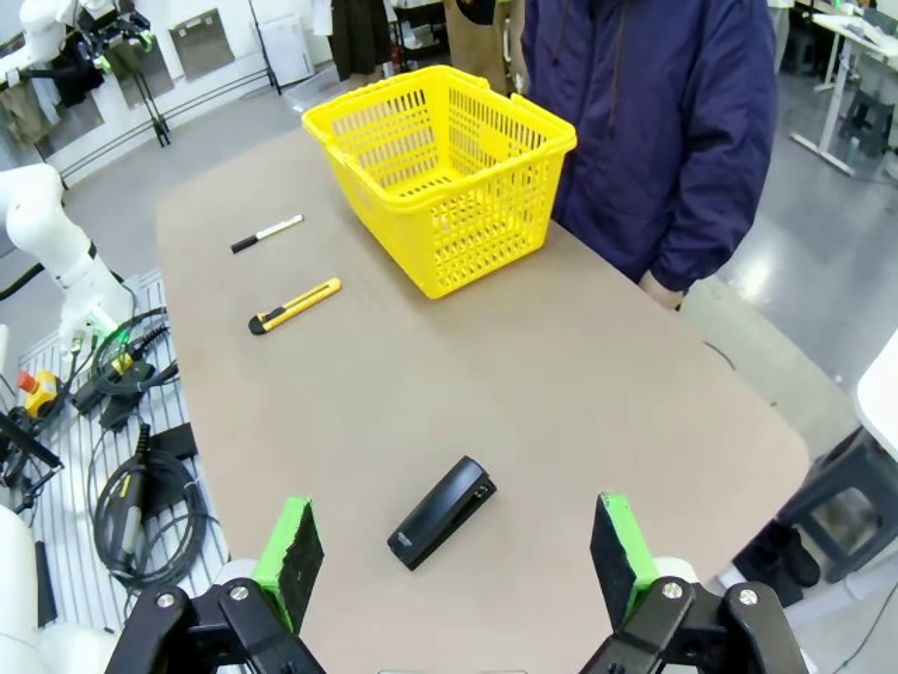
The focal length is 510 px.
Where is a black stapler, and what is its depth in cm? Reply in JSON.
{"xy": [442, 510], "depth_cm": 44.6}
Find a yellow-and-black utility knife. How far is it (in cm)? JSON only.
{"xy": [296, 304], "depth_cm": 69.3}
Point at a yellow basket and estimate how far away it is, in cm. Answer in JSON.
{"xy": [442, 169], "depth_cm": 85.7}
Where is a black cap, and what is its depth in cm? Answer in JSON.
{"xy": [244, 245], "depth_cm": 81.4}
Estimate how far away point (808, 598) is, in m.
0.88
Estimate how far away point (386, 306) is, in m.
0.68
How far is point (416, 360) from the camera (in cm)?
61.5
